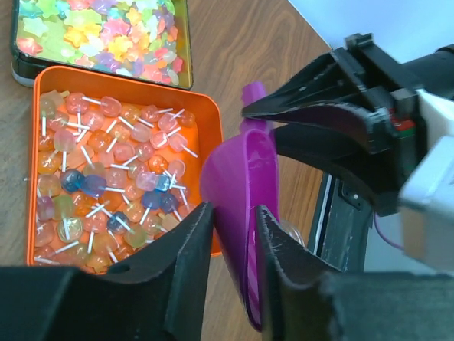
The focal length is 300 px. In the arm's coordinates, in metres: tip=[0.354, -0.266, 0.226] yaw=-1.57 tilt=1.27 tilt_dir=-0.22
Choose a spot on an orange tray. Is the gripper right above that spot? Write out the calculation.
Orange tray: at (138, 93)
Where the gripper would land: (122, 239)
Error right in the picture ≈ -0.012 m (measured parallel to the ground, though from here the point appears right of the landing spot)
Error up in the picture ≈ 0.154 m
Picture right, in the arm's axes = (cos(yaw), sin(yaw)) = (cos(-1.57), sin(-1.57)) = (0.001, -1.000)
Picture up, in the arm's axes = (-sin(yaw), cos(yaw)) = (1.000, 0.001)
Move = error right × picture right + error up × picture up = -0.012 × (0.001, -1.000) + 0.154 × (1.000, 0.001) = (0.154, 0.012) m
Target = tip + move = (0.354, -0.266) + (0.154, 0.012) = (0.508, -0.254) m
Length of the move = √(0.154² + 0.012²) = 0.154 m
Lined up (within 0.02 m)? 0.154 ≥ 0.02, so no
